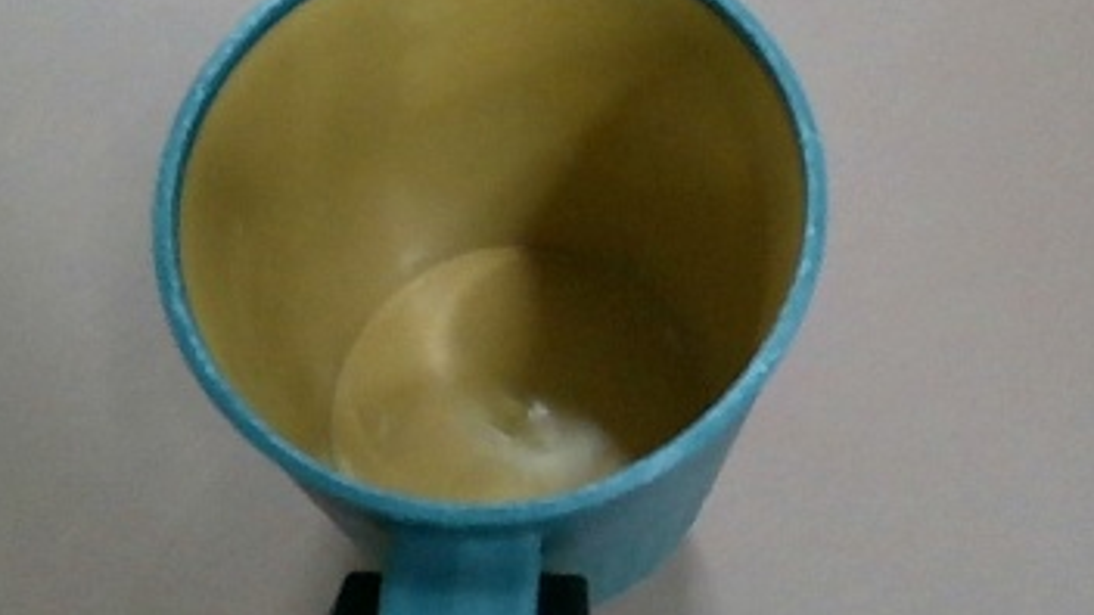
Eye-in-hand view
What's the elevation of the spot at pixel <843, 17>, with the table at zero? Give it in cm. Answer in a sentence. It's 0.0 cm up.
